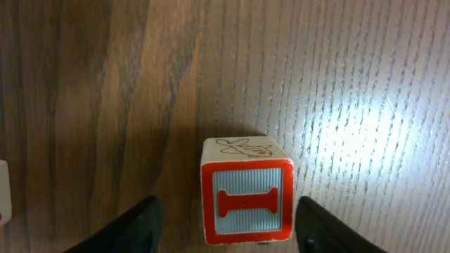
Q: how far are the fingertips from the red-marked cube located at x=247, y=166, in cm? 3.0 centimeters
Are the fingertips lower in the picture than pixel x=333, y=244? no
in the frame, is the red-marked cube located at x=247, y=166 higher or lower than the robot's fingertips higher
